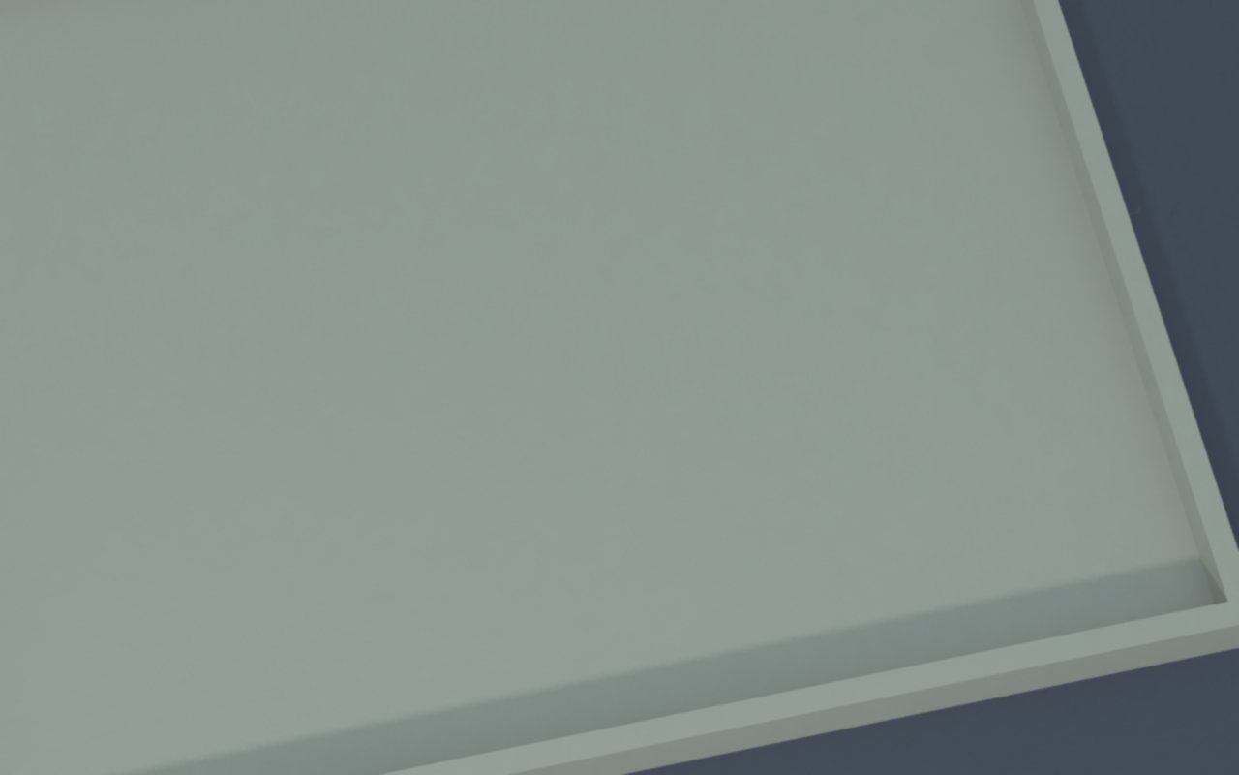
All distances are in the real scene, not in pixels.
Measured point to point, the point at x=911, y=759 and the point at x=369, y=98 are 168 millimetres apart.
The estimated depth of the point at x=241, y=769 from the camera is 763 millimetres.
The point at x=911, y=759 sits 773 millimetres from the camera.
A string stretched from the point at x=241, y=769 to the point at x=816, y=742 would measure 104 millimetres.
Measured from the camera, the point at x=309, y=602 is 778 millimetres away.
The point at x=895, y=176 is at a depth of 824 millimetres.
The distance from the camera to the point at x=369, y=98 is 826 millimetres.
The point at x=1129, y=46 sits 843 millimetres from the camera.
